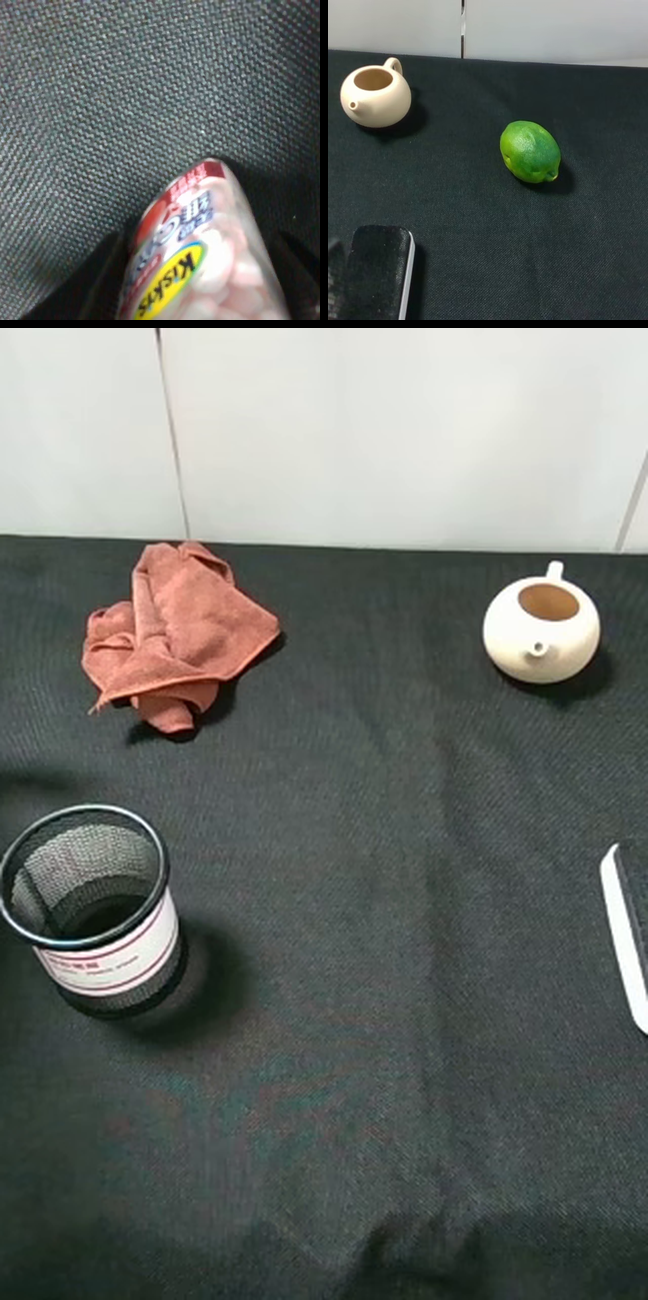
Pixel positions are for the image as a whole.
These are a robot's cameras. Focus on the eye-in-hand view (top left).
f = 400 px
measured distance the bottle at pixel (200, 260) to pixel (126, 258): 3 cm
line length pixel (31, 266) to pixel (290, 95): 10 cm
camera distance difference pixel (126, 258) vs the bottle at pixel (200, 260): 3 cm
